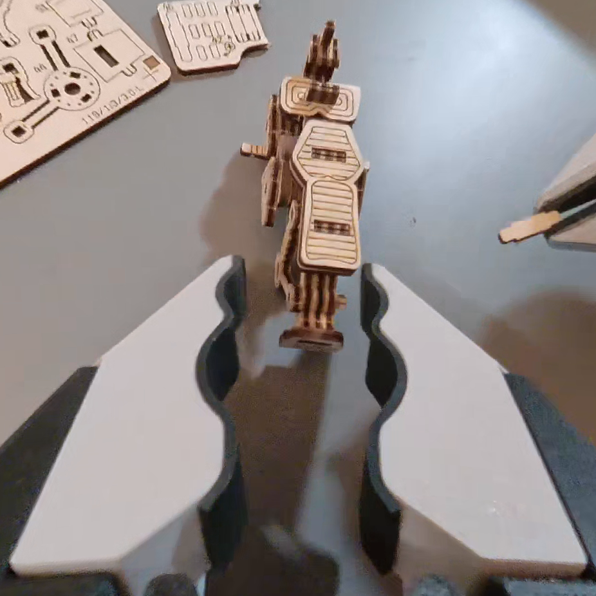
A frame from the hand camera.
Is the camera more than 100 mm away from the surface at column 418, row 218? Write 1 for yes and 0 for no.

1

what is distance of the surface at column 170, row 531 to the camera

Around 66 mm.

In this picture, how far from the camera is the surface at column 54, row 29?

Around 174 mm.

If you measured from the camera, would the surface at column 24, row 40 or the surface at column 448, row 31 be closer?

The surface at column 24, row 40.

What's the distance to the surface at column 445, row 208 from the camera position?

Around 185 mm.

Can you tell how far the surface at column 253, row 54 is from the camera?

Around 190 mm.

